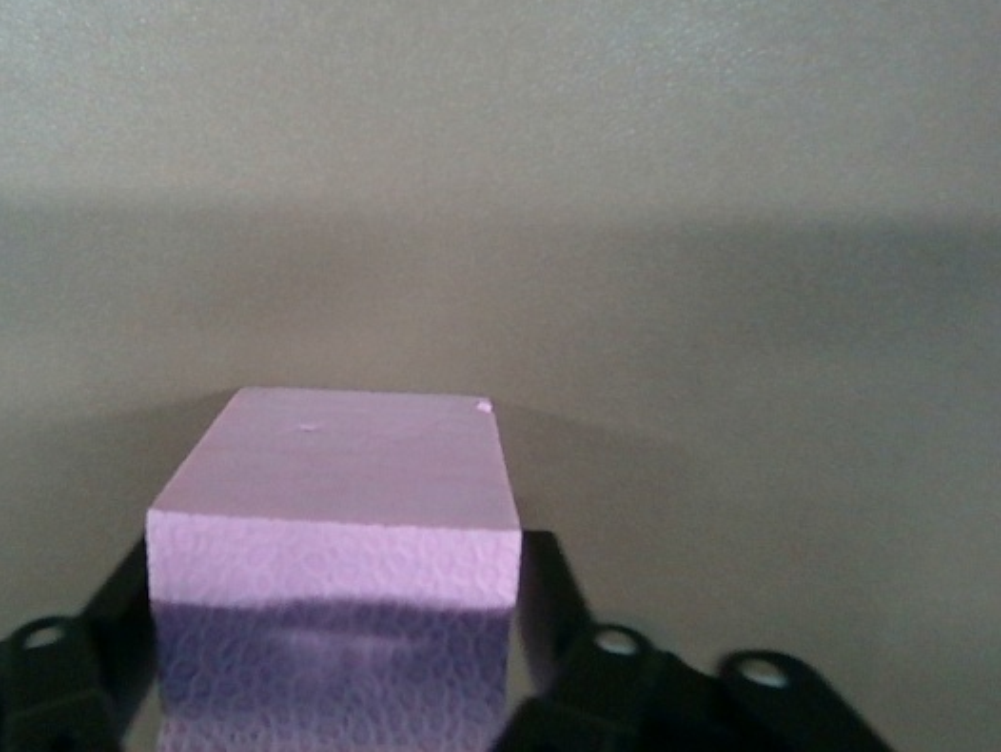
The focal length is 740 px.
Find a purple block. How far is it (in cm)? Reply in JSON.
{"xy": [335, 528], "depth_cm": 11.4}
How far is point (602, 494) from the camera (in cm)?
17.9
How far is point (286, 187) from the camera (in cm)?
16.3
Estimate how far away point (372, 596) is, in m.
0.116
